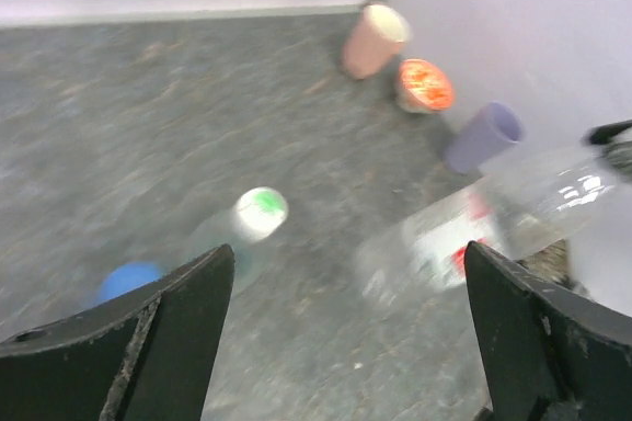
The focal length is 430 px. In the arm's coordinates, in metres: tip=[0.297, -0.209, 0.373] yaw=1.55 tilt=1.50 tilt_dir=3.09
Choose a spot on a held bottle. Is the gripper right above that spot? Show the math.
Held bottle: pixel (489, 228)
Going straight down, the gripper lands at: (176, 403)
Gap right in the image ~ 0.137 m
Gap up in the image ~ 0.077 m
Image right, in the arm's axes = (cos(yaw), sin(yaw)) = (cos(1.55), sin(1.55)) = (0.021, 1.000)
Image up, in the arm's axes = (-sin(yaw), cos(yaw)) = (-1.000, 0.021)
Move = gap right * image right + gap up * image up = 0.137 * (0.021, 1.000) + 0.077 * (-1.000, 0.021) = (-0.074, 0.139) m
Goal = tip + move = (0.297, -0.209) + (-0.074, 0.139) = (0.223, -0.070) m
Distance to move = sqrt((-0.074)**2 + 0.139**2) = 0.157 m
Lined up (within 0.02 m)? 0.157 >= 0.02, so no
